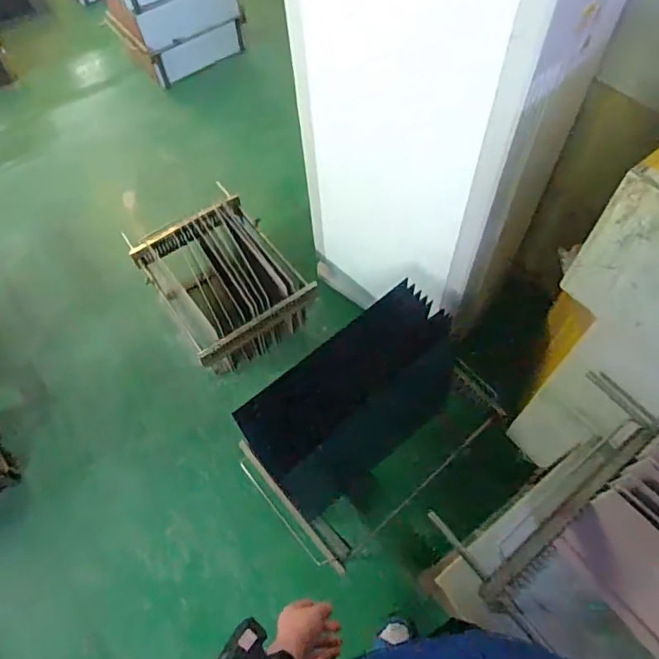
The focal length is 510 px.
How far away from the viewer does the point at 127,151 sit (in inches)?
99.91

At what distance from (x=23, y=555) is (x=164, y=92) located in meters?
2.006

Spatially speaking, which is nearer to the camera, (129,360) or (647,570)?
(647,570)

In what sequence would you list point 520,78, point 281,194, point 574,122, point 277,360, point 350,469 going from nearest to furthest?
point 520,78 → point 574,122 → point 350,469 → point 277,360 → point 281,194

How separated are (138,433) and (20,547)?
416mm

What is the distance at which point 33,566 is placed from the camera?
4.399 feet

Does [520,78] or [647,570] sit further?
[520,78]

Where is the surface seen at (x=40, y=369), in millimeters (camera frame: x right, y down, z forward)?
(-969, 134, 1704)

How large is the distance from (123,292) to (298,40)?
1066 millimetres

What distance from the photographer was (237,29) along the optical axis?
2.408 metres

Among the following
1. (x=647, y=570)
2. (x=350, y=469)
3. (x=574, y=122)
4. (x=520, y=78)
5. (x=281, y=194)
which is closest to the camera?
(x=647, y=570)

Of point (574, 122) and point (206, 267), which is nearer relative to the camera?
point (574, 122)

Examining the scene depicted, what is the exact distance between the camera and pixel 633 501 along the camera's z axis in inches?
27.20

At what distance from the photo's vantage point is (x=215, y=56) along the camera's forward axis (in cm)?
242.0

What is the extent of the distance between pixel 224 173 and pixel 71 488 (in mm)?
1520

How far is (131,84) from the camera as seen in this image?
2452 mm

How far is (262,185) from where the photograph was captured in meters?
2.289

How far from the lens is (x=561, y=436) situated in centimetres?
114.4

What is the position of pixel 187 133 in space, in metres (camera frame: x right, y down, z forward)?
(-0.701, -0.970, 2.518)

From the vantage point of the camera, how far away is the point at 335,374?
1444mm

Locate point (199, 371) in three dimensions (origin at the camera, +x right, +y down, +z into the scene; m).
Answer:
(-0.426, 0.137, 1.666)

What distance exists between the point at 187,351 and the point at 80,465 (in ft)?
1.527

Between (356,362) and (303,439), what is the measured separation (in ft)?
0.857
